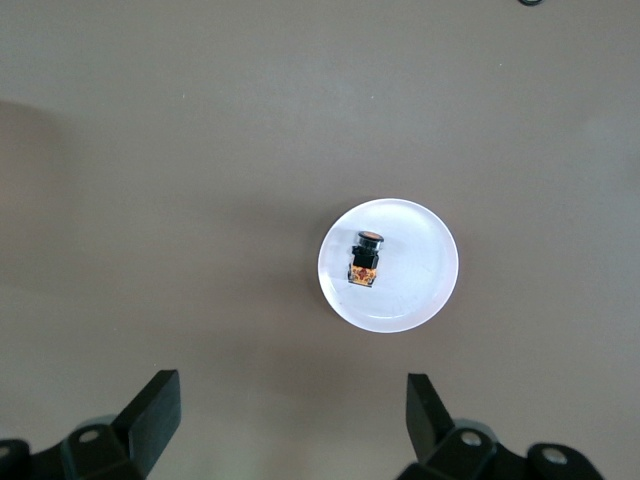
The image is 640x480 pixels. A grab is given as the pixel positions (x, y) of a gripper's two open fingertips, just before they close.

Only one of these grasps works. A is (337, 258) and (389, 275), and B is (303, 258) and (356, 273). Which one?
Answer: A

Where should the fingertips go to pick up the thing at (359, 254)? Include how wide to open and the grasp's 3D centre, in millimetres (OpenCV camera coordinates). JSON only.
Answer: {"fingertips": [[343, 250], [383, 261]], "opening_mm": 55, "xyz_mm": [55, 20, 520]}

